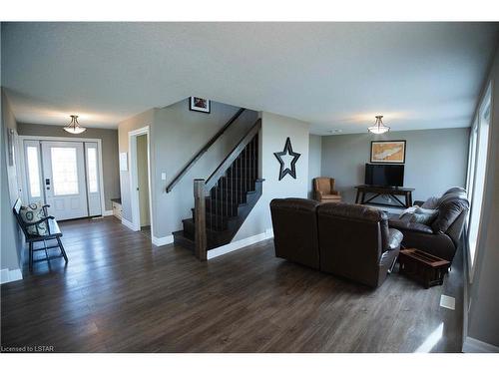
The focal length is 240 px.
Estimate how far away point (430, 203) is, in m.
4.684
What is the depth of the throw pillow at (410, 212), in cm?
450.8
